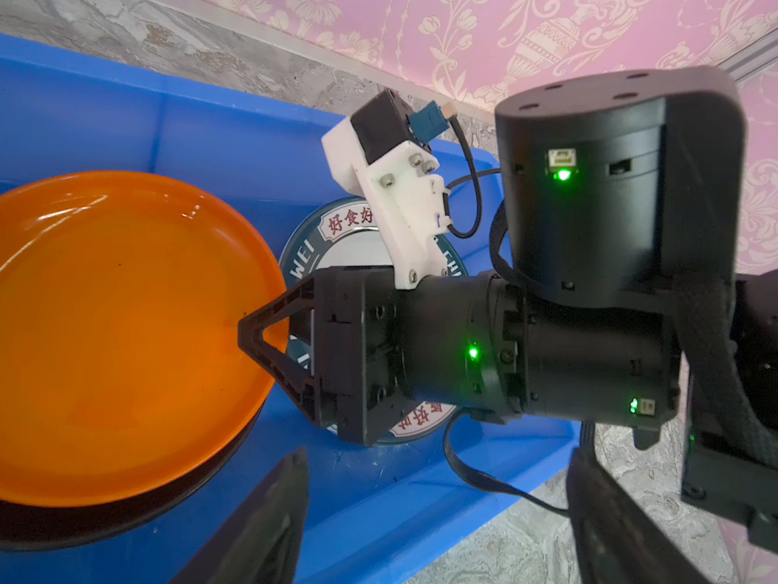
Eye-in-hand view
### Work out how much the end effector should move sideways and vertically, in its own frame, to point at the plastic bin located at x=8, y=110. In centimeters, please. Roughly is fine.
left 19 centimeters, up 6 centimeters

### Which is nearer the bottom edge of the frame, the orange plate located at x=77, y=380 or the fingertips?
the fingertips

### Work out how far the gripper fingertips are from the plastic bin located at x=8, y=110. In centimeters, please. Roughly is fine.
23 centimeters

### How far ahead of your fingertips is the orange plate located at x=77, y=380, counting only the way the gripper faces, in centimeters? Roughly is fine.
8 centimeters

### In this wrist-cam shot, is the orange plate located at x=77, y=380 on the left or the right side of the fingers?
left

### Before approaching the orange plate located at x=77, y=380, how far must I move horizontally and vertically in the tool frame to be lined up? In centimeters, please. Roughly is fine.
left 17 centimeters, down 5 centimeters

